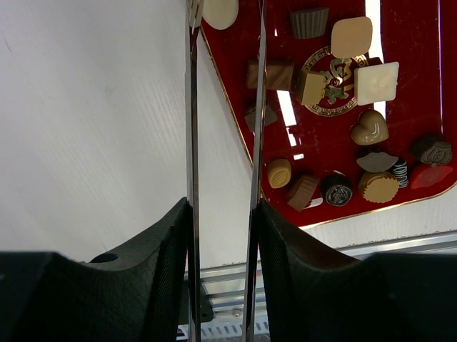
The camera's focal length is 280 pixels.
the tan square at (351, 33) aperture needed: 3 centimeters
measured distance the red tray at (418, 28) to the tan square at (351, 33): 5 centimeters
nearer to lens (the chocolate at (335, 187) / the red tray): the red tray
